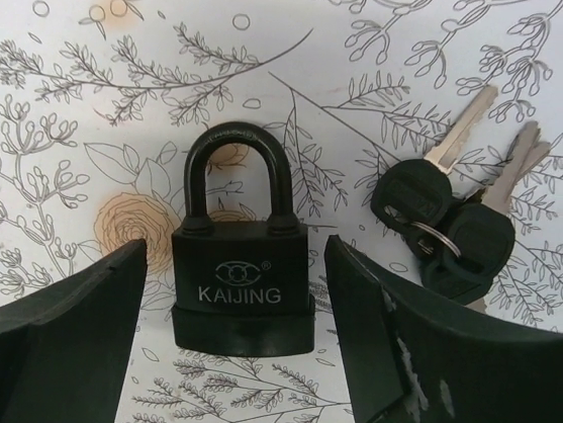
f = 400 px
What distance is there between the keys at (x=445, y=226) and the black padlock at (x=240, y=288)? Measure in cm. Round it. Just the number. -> 8
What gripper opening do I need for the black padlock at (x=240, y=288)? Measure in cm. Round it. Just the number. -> 5
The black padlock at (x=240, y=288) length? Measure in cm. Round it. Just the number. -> 9
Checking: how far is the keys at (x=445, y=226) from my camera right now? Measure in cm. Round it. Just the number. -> 15
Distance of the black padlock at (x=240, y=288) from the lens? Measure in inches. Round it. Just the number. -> 6
